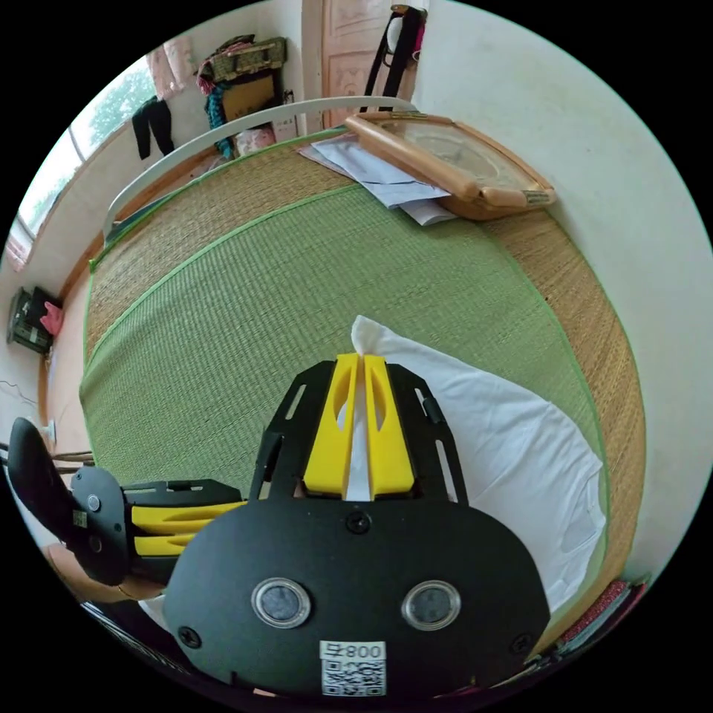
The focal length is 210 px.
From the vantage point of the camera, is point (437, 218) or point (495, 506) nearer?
point (495, 506)

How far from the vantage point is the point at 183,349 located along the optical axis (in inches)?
8.22

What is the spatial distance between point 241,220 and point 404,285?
28.1cm

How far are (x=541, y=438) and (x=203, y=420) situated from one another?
411mm

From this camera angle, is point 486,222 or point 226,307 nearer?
point 226,307

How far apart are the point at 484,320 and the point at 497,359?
54 mm

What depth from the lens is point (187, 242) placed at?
0.246 meters

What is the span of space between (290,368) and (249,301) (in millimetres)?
100

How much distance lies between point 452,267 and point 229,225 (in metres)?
0.351

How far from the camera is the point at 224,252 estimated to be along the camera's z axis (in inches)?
9.51

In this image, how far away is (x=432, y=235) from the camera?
267 mm

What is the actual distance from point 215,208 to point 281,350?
32.9 cm

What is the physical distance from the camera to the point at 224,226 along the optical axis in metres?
0.256

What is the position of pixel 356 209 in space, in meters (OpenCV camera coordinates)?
(-0.004, -0.237, 0.271)

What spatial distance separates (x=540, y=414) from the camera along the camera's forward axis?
20.1 centimetres

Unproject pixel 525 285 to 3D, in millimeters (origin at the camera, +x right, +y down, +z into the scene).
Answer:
(263, -123, 255)

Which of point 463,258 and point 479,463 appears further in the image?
point 463,258

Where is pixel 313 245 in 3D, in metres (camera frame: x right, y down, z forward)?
(-0.062, -0.157, 0.250)

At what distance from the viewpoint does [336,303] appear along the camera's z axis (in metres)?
0.233

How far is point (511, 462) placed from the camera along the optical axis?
7.97 inches

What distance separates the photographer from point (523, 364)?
229 millimetres
